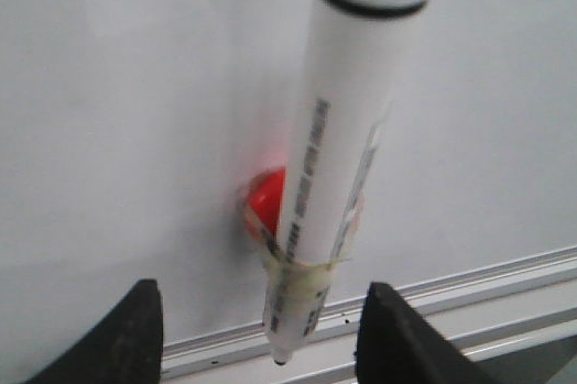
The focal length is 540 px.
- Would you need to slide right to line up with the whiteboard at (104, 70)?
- No.
